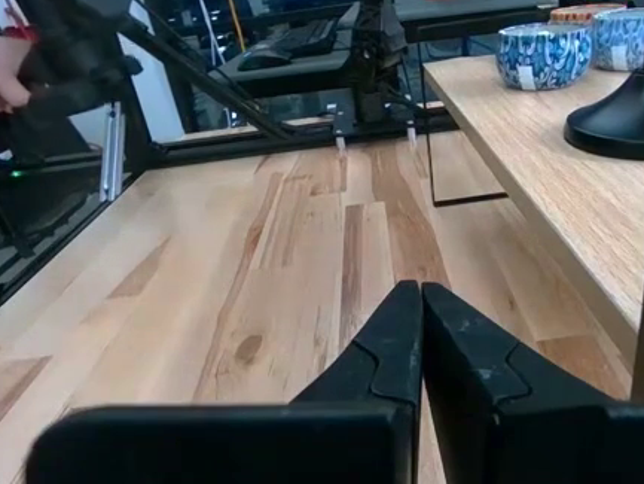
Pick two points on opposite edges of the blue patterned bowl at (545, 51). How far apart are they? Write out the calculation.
Actual size ≈ 6.2 cm
Edges: (497, 57), (591, 57)
Size in pixels = 591 - 497 = 94 px
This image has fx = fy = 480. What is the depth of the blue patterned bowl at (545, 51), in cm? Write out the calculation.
Depth = focal length × actual size / size in pixels = 480 × 6.2 / 94 = 31.7 cm
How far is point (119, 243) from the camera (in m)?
0.528
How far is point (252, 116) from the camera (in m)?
0.725
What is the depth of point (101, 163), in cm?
69.2
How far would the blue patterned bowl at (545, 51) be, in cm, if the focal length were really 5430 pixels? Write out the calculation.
Depth = focal length × actual size / size in pixels = 5430 × 6.2 / 94 = 358.1 cm
